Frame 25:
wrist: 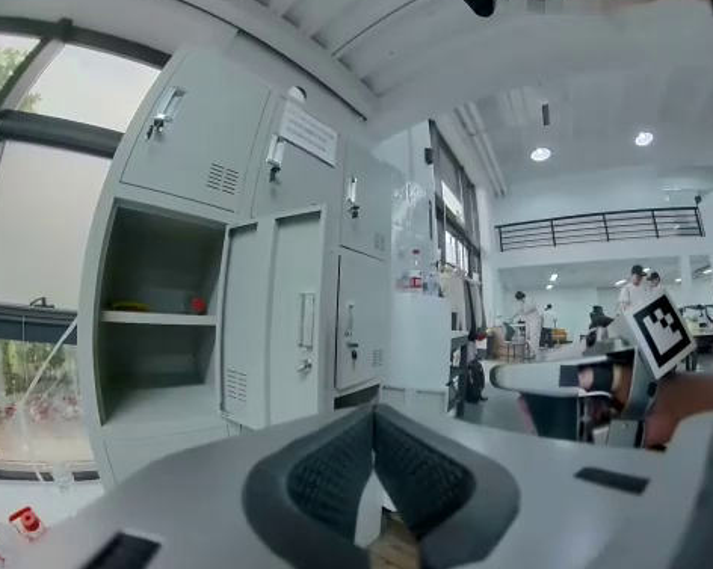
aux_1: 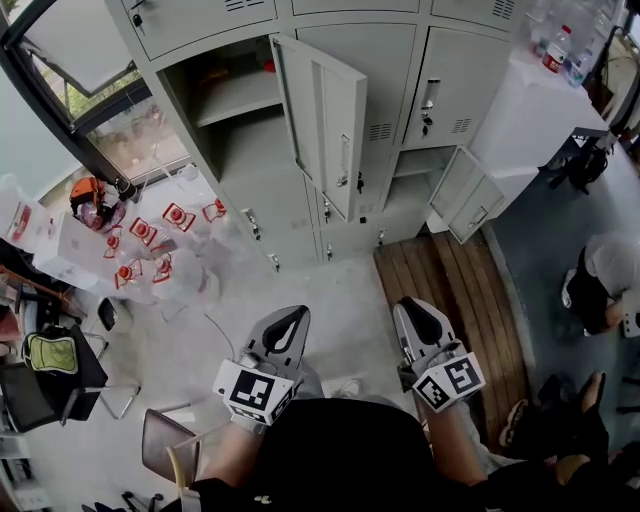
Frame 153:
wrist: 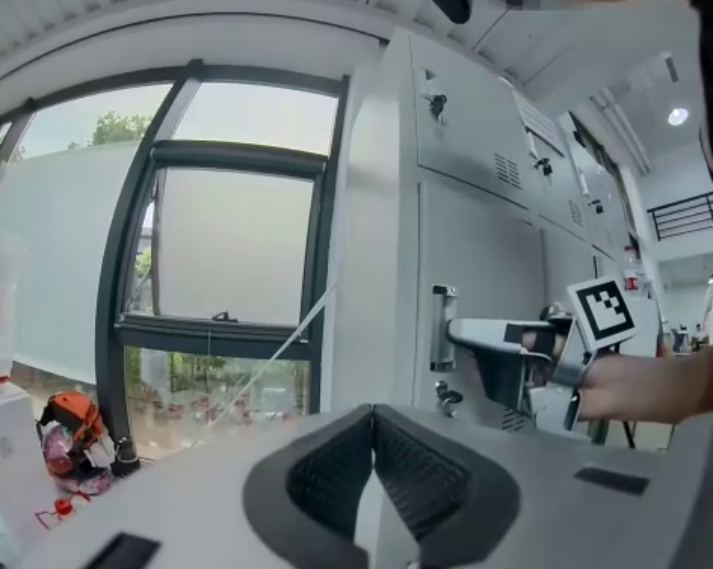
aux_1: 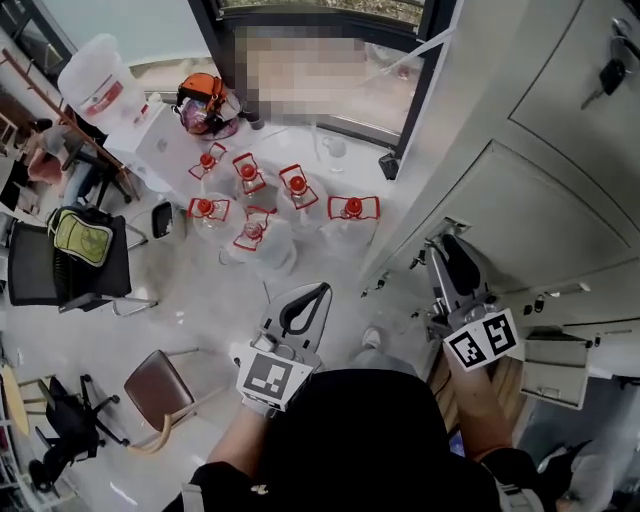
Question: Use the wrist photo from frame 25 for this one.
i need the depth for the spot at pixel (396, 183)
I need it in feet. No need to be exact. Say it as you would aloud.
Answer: three feet

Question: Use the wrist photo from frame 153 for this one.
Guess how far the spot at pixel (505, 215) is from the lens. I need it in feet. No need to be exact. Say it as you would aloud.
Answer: one foot

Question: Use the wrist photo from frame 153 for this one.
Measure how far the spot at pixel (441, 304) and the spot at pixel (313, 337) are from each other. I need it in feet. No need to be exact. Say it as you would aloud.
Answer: two feet

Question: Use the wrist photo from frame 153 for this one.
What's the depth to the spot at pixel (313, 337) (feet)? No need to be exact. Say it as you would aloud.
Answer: three feet

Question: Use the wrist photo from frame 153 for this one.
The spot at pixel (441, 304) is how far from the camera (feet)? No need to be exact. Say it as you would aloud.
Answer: one foot

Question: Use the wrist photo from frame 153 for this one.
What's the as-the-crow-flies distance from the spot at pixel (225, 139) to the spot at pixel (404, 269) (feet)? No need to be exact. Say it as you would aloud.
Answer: four feet

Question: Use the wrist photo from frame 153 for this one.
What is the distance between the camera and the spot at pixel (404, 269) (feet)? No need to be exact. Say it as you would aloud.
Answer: one foot

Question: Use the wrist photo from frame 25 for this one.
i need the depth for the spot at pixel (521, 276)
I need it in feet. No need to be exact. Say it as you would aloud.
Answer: sixteen feet

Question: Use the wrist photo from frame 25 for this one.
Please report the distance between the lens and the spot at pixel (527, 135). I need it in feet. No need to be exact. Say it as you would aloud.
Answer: twelve feet

